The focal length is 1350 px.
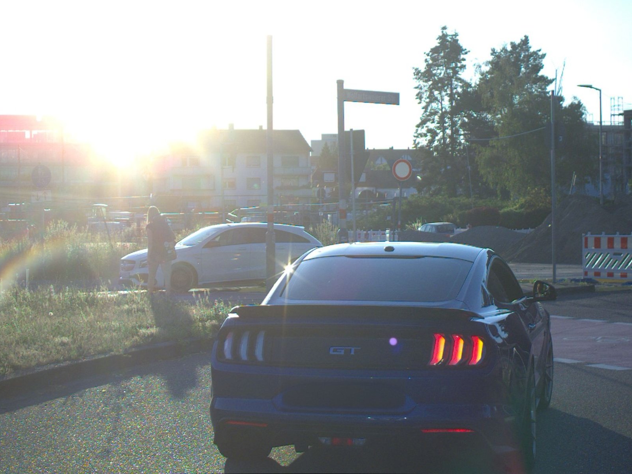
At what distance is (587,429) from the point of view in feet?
34.6

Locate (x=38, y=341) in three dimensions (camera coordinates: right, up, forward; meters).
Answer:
(-3.09, -1.16, 15.00)

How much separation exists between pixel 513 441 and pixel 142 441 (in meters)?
3.36

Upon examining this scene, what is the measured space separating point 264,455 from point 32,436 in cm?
328

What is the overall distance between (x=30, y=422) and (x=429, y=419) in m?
4.73

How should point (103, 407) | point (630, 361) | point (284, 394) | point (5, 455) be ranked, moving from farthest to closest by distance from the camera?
point (630, 361), point (103, 407), point (5, 455), point (284, 394)

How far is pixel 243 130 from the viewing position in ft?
109

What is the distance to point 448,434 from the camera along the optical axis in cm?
703

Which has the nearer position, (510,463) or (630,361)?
(510,463)

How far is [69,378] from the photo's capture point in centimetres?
1230

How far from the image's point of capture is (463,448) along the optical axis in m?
7.01

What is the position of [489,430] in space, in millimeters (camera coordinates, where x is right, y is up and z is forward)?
(905, -1005, 7087)

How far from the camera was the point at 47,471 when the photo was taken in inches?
338

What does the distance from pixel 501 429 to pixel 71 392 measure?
6051 mm

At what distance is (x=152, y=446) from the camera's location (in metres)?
9.47

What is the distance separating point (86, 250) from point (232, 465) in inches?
1067

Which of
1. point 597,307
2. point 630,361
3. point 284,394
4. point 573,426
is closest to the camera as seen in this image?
point 284,394

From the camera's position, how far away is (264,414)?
281 inches

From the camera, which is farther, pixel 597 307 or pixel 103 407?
pixel 597 307

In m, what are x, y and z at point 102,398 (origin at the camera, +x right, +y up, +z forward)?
(-1.91, -1.43, 12.08)

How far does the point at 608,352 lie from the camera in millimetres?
16340

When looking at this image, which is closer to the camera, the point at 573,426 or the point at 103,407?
the point at 573,426

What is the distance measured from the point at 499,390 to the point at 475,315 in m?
0.75
